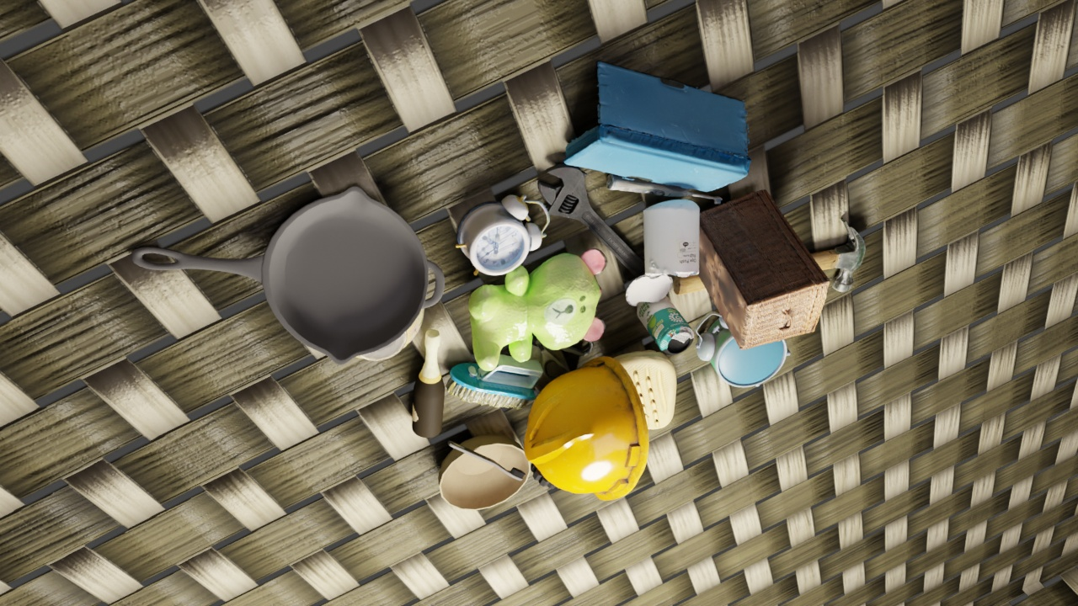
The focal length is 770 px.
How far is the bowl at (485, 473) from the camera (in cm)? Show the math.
Edge pixels: (439, 473), (531, 473)
True span ≈ 14.9 cm
Span in the image = 531 - 439 = 92 px
Distance = focal length × true span / span in the image = 770 × 14.9 / 92 = 124.7 cm
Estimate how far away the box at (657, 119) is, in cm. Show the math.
Edge pixels: (573, 140), (743, 179)
True span ≈ 22.3 cm
Span in the image = √((743 - 573)² + (179 - 140)²) = 174 px
Distance = focal length × true span / span in the image = 770 × 22.3 / 174 = 98.7 cm
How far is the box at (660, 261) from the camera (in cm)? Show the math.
Edge pixels: (680, 199), (658, 302)
True span ≈ 14.8 cm
Span in the image = √((680 - 658)² + (302 - 199)²) = 105 px
Distance = focal length × true span / span in the image = 770 × 14.8 / 105 = 108.5 cm
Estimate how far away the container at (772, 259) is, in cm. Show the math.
Edge pixels: (716, 206), (797, 335)
True span ≈ 21.4 cm
Span in the image = √((797 - 716)² + (335 - 206)²) = 152 px
Distance = focal length × true span / span in the image = 770 × 21.4 / 152 = 108.4 cm
